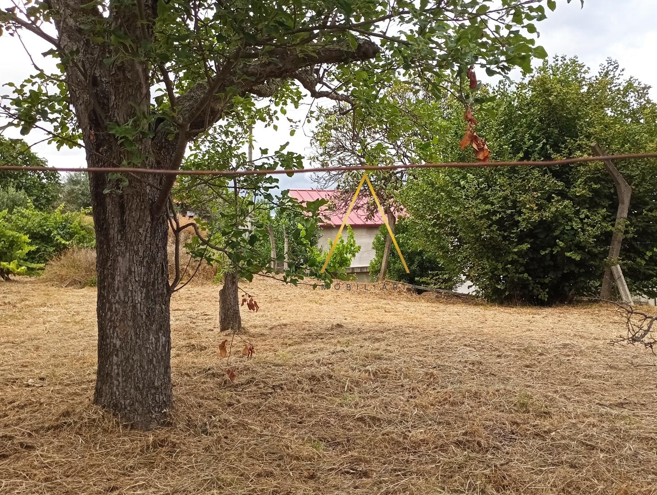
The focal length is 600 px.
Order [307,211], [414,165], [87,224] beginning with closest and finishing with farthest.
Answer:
[414,165]
[307,211]
[87,224]

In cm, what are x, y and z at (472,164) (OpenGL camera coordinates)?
(37, 21, -152)

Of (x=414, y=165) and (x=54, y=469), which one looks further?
(x=54, y=469)

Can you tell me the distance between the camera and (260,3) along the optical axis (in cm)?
244

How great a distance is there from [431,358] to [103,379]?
266cm

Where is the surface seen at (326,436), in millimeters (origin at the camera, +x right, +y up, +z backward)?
(-8, -1047, -3383)

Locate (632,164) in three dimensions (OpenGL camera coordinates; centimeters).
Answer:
(510, 139, -977)

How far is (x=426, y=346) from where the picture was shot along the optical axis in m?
5.60

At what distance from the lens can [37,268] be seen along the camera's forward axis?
12889mm

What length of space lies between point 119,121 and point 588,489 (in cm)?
303

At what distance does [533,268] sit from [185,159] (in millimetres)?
7010

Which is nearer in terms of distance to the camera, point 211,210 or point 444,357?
point 211,210

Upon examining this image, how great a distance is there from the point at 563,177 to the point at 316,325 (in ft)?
19.0

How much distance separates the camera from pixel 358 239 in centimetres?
1990

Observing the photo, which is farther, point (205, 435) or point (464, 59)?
point (205, 435)

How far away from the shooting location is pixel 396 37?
2847mm

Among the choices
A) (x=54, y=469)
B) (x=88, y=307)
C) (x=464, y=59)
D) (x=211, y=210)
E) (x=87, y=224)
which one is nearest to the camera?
(x=464, y=59)

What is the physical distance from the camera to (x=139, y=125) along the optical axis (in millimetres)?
3057

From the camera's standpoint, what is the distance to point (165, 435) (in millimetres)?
3372

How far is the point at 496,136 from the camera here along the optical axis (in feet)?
34.5

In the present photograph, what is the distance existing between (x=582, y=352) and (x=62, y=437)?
168 inches

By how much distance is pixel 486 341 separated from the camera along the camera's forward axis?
589 centimetres

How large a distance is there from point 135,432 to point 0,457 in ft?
2.11
